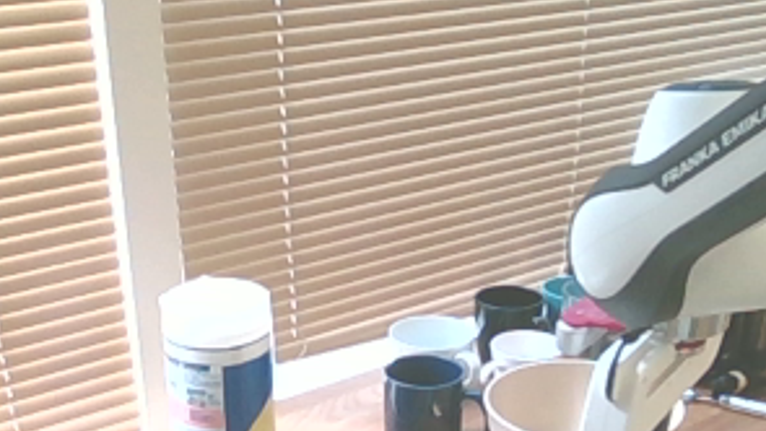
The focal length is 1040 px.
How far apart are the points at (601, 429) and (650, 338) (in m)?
0.078
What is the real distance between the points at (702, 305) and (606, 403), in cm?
12.7
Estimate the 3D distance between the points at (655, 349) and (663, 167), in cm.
19.8
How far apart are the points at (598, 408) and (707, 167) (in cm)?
23.1
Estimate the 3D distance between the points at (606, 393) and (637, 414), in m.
0.034
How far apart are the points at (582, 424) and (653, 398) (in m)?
0.059
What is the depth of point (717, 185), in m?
0.546
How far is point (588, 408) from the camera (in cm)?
74.1
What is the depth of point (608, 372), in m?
0.715
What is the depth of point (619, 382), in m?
0.724
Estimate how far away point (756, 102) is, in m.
0.519
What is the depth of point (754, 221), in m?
0.542
